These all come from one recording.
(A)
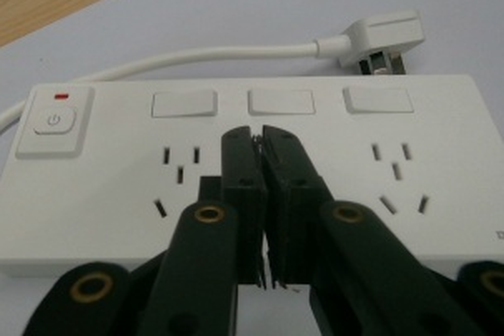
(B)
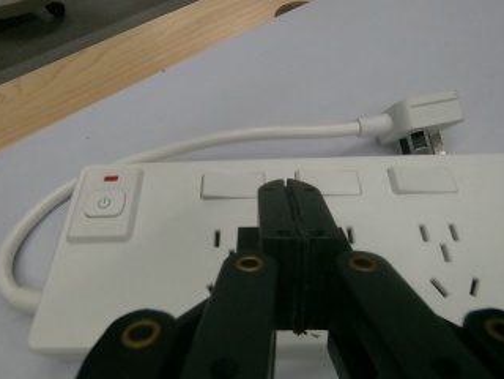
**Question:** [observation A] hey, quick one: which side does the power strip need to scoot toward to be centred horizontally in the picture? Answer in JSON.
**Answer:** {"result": "right"}

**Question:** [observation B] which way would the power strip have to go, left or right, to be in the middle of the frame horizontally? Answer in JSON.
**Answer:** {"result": "left"}

